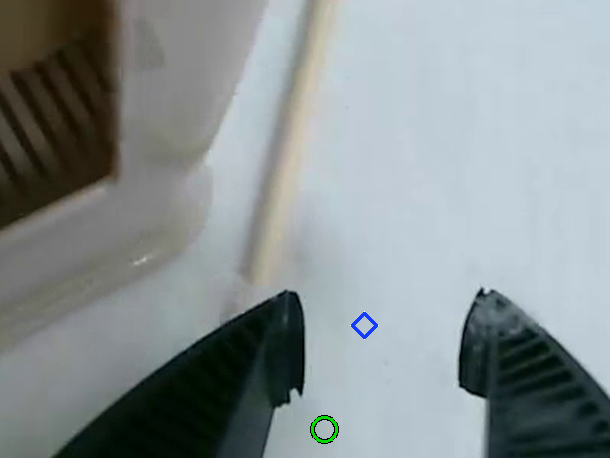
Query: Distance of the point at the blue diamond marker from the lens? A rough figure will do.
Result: about 16 cm
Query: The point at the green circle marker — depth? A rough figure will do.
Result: about 15 cm
